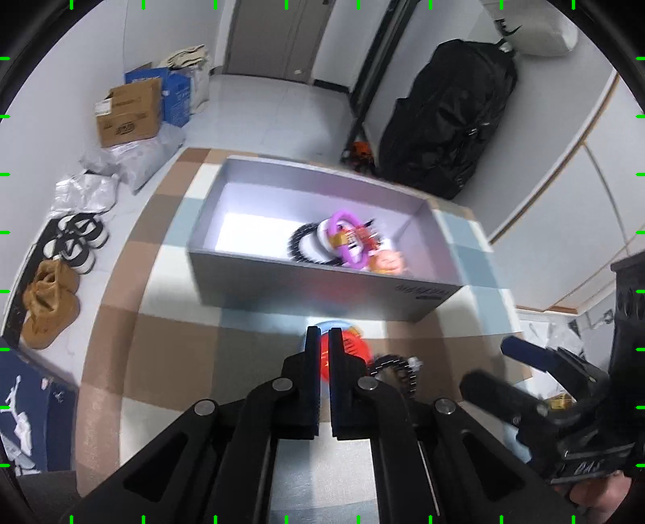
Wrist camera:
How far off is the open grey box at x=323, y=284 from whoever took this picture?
About 14.3cm from the camera.
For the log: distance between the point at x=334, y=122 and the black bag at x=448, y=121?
Roughly 121.7cm.
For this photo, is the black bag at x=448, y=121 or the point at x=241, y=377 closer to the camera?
the point at x=241, y=377
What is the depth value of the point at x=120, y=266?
Maybe 15.2cm.
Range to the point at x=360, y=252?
Close to 21.6cm.
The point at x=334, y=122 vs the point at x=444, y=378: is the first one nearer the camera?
Nope.
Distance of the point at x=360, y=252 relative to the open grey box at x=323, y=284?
approx 8.4cm
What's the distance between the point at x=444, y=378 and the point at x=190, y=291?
approx 21.3cm
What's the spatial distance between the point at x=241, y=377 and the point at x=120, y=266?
That's roughly 13.2cm.
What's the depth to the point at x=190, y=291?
About 16.2cm from the camera.
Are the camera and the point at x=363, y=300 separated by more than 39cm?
Nope.
